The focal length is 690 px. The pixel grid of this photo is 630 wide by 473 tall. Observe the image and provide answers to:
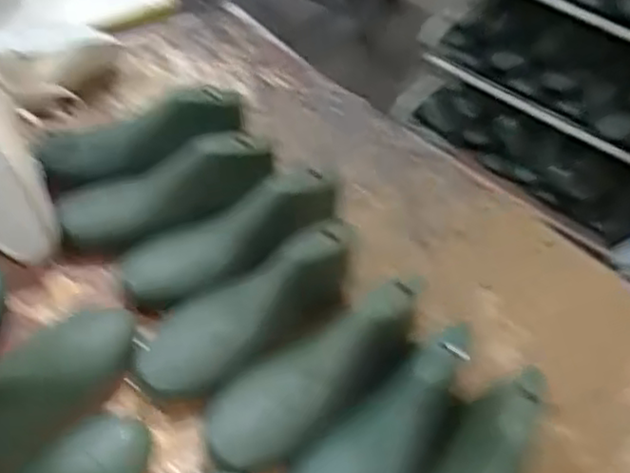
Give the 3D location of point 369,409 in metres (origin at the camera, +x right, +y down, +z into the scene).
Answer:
(0.042, 0.144, 0.585)

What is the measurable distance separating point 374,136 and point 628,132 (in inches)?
27.95

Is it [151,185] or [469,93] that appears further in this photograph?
[469,93]

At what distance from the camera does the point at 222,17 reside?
102.5 centimetres

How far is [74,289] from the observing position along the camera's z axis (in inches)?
25.86

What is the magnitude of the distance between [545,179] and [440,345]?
107.1 cm

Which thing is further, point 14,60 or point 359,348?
point 14,60

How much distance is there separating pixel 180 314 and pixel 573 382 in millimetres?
384

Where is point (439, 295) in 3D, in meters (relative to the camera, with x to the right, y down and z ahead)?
(0.125, 0.063, 0.755)

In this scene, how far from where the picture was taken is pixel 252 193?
2.269 ft

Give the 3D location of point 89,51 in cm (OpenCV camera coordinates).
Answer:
(-29.2, -23.9, 86.4)

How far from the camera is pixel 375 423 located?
581mm

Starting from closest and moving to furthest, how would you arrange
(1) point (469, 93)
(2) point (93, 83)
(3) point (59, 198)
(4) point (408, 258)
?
(3) point (59, 198)
(4) point (408, 258)
(2) point (93, 83)
(1) point (469, 93)

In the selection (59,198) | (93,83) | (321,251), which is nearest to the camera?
(321,251)

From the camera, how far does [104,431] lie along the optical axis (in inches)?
21.14

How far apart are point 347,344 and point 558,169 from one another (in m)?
1.072

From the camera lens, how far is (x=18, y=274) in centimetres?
64.6

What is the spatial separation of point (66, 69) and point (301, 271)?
1.473 feet

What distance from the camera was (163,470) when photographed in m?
0.547

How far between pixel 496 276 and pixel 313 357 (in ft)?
0.872

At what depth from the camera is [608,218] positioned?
1.528 m

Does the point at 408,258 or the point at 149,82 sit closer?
the point at 408,258

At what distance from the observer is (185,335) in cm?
64.7
